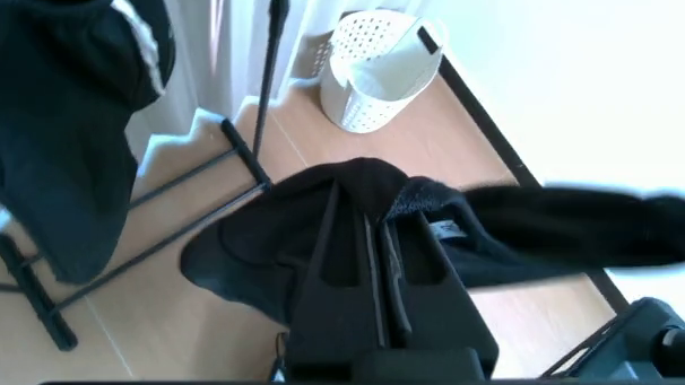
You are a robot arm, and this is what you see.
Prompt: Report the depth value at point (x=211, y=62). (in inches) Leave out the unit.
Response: 42.2

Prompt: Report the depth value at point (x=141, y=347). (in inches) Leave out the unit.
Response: 44.4

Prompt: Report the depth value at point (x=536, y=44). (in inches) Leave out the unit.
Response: 53.7

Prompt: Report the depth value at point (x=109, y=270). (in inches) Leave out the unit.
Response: 45.6

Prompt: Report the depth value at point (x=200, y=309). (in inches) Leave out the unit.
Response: 47.4

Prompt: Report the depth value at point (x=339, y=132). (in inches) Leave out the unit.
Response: 60.7

